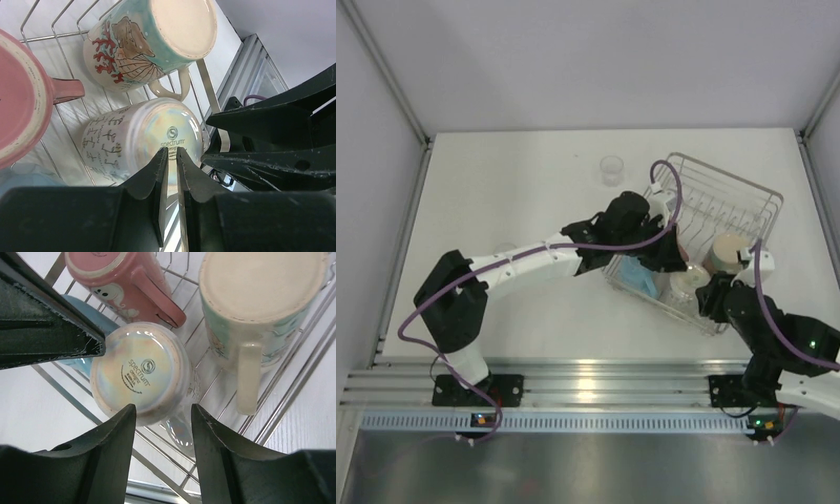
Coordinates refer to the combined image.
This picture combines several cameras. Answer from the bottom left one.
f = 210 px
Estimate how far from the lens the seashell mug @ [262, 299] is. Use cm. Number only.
12.3

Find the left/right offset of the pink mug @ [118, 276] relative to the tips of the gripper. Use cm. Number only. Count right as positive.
-4.2

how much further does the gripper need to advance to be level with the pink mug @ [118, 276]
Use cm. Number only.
11.8

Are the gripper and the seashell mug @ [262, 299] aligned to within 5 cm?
No

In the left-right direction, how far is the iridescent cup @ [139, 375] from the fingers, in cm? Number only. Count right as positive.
-1.9

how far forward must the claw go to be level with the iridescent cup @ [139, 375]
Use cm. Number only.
2.7

